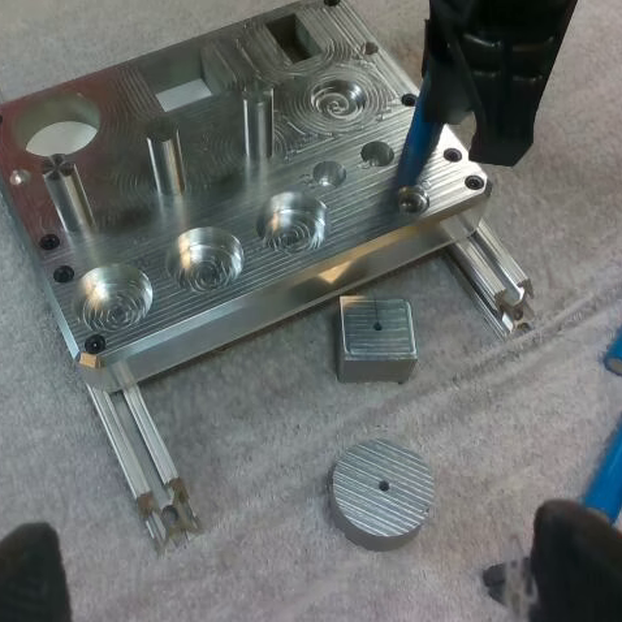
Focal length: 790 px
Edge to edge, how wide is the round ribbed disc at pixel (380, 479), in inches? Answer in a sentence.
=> Side to side, the width of the round ribbed disc at pixel (380, 479) is about 1.9 in.
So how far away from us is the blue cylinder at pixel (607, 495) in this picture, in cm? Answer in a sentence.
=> The distance between the lens and the blue cylinder at pixel (607, 495) is 39.6 cm.
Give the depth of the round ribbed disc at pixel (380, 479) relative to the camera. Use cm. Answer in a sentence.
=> The z-distance from the camera to the round ribbed disc at pixel (380, 479) is 38.6 cm.
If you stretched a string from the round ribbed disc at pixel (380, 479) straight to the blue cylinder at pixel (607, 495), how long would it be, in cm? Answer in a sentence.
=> Measured in 3D, the distance from the round ribbed disc at pixel (380, 479) to the blue cylinder at pixel (607, 495) is 11.4 cm.
